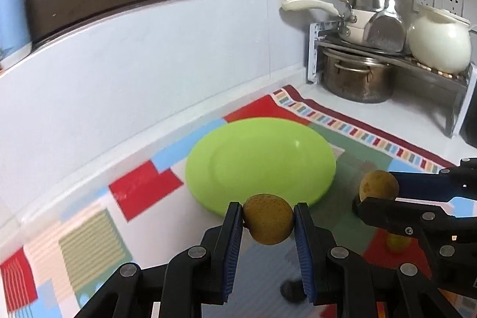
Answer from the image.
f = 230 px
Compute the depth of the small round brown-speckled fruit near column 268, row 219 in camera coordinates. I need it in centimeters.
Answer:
Depth: 10.6cm.
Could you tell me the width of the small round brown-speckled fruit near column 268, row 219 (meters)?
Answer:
I'd estimate 0.024m.
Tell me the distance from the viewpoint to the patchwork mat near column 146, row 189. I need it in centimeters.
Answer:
Estimated at 30.9cm.
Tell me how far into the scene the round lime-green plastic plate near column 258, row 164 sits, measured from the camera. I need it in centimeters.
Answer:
The camera is 34.8cm from the round lime-green plastic plate near column 258, row 164.
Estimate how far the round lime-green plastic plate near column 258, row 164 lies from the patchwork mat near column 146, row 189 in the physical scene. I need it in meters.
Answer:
Around 0.176m.
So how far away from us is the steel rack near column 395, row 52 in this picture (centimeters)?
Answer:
42.2cm or so.
